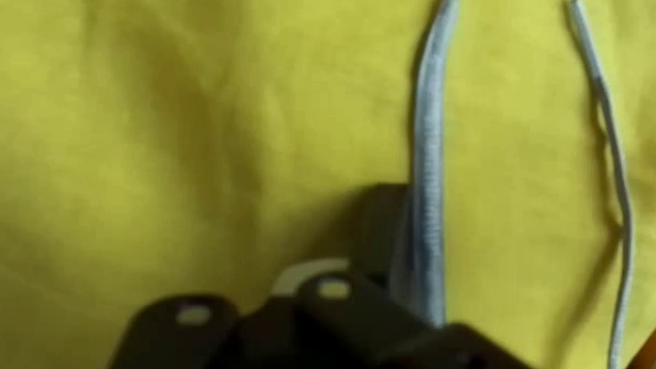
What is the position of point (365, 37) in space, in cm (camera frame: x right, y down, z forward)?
(0.8, -3.1, 16.7)

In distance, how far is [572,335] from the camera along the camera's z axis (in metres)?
0.188

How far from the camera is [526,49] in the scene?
6.78 inches

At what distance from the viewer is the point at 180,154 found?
16.7cm

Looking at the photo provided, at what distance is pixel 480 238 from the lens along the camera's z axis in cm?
17.9

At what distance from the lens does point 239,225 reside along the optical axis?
0.170 m

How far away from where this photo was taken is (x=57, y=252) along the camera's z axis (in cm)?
16.3

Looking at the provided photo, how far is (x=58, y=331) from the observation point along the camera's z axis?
0.166 meters

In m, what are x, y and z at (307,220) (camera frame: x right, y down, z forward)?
(-0.004, 0.007, 0.170)

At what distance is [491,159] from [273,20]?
5.7 cm

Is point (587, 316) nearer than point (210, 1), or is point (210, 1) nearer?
point (210, 1)

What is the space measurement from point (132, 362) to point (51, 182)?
0.067 meters

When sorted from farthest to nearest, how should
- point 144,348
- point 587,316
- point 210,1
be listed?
point 587,316, point 210,1, point 144,348

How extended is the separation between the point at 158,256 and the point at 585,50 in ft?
0.339

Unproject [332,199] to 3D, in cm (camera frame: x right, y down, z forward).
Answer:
(0.1, 0.3, 17.0)

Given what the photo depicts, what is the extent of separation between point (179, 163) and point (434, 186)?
53 millimetres

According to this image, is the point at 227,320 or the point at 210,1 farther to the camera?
the point at 210,1

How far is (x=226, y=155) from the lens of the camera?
6.57 inches

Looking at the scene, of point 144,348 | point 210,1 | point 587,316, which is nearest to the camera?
point 144,348

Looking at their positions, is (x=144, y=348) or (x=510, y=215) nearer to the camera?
(x=144, y=348)

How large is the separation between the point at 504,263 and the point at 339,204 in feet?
0.138

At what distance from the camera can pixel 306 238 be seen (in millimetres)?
170

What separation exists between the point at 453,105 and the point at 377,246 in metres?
0.055
